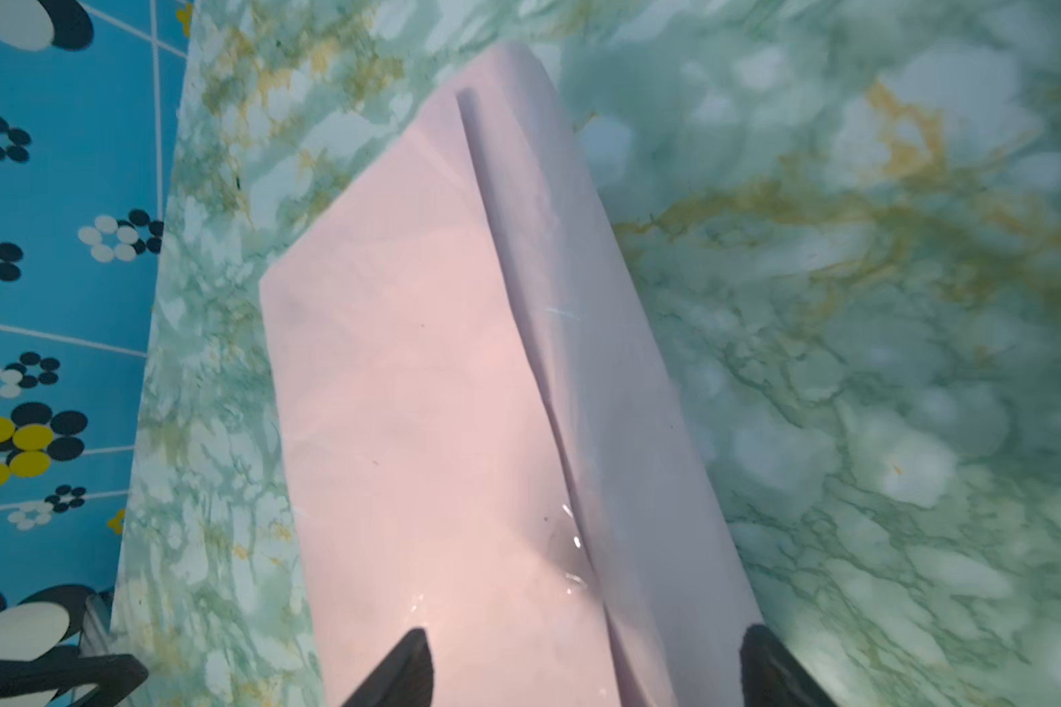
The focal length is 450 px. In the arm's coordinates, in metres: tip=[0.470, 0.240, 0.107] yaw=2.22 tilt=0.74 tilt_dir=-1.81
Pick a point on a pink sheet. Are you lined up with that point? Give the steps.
Pink sheet: pixel (469, 366)
Spot straight below the gripper: (606, 627)
Gap right in the image ≈ -0.042 m
Gap up in the image ≈ 0.061 m
Image right, in the arm's axes = (cos(yaw), sin(yaw)) = (cos(2.22), sin(2.22)) = (-0.605, 0.797)
Image up, in the arm's axes = (-sin(yaw), cos(yaw)) = (-0.797, -0.605)
Move = gap right × image right + gap up × image up = -0.042 × (-0.605, 0.797) + 0.061 × (-0.797, -0.605) = (-0.023, -0.070) m
Goal = tip + move = (0.470, 0.240) + (-0.023, -0.070) = (0.447, 0.170) m
Length of the move = √((-0.023)² + (-0.070)²) = 0.074 m
Lined up (within 0.02 m)? 0.074 ≥ 0.02, so no
